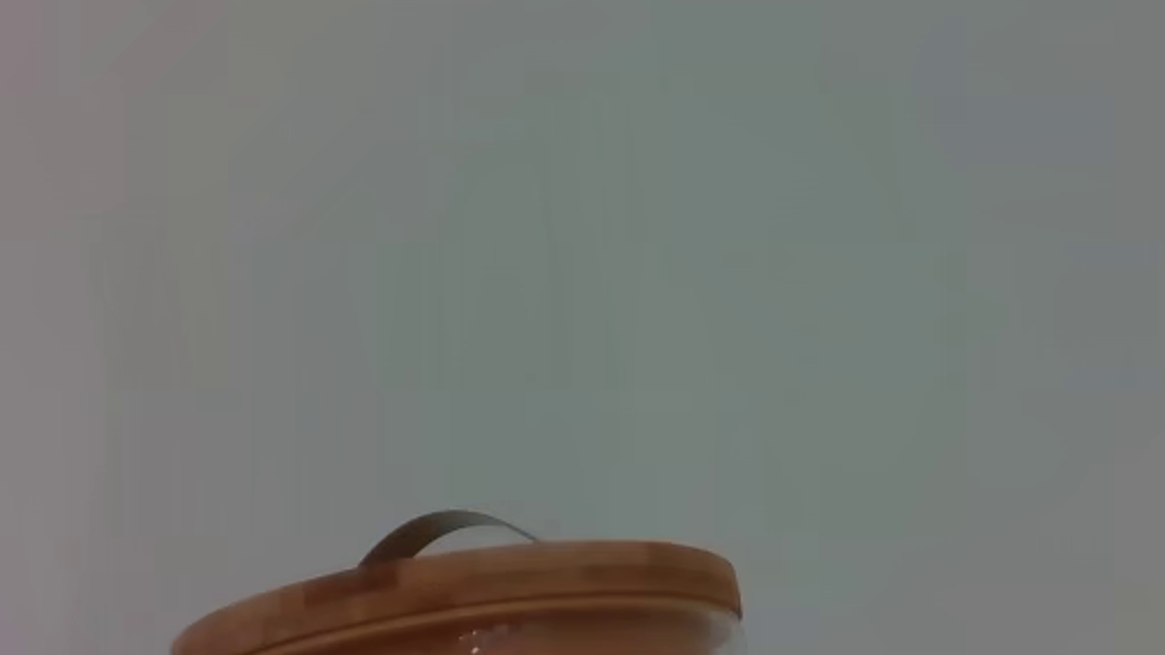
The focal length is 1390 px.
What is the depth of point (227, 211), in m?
0.56
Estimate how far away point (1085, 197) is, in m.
0.46
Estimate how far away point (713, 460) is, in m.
0.48
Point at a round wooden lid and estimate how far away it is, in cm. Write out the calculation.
Location: (397, 593)
Edge pixels: (182, 631), (690, 547)
Apparent span = √((690 - 182)² + (631 - 547)²) = 515 px
Real span ≈ 12.3 cm
Depth = focal length · real span / apparent span = 1390 · 12.3 / 515 = 33.2 cm
